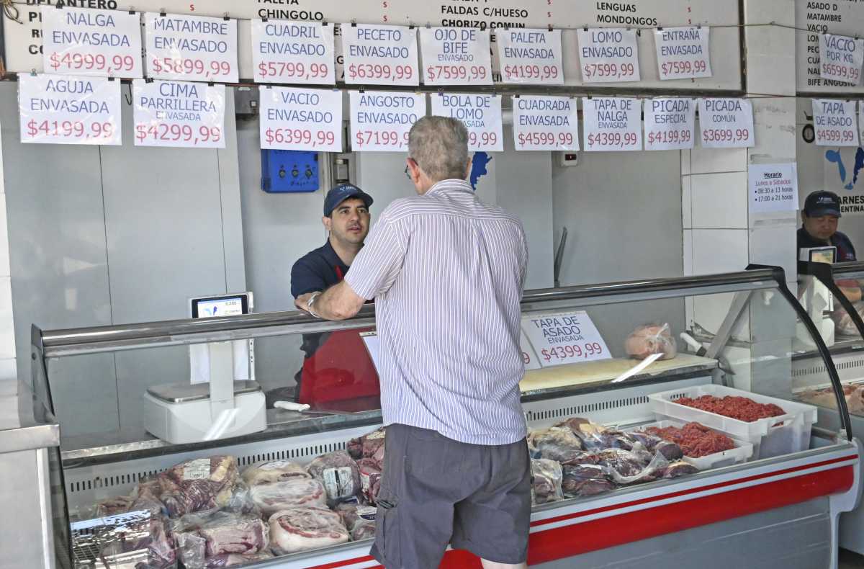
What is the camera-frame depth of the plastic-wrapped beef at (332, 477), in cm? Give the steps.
Edges: (327, 452), (343, 502)
Physical size across the view: about 17.7 cm
Size in the image = sqrt((343 - 327)^2 + (502 - 452)^2) = 52 px
Focal length: about 850 px
Depth = focal length * physical size / size in the image = 850 * 17.7 / 52 = 289.3 cm
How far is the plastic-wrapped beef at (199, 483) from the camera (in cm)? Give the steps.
Edges: (159, 495), (238, 475)
Physical size across the view: about 25.5 cm
Size in the image = sqrt((238 - 159)^2 + (495 - 475)^2) = 81 px
Depth = focal length * physical size / size in the image = 850 * 25.5 / 81 = 267.6 cm
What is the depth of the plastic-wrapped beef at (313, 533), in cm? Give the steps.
Edges: (268, 534), (344, 523)
Physical size across the view: about 23.3 cm
Size in the image = sqrt((344 - 268)^2 + (534 - 523)^2) = 77 px
Depth = focal length * physical size / size in the image = 850 * 23.3 / 77 = 257.2 cm
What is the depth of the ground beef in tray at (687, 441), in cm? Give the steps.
Edges: (645, 431), (735, 446)
Physical size across the view: about 36.2 cm
Size in the image = sqrt((735 - 645)^2 + (446 - 431)^2) = 91 px
Depth = focal length * physical size / size in the image = 850 * 36.2 / 91 = 338.1 cm
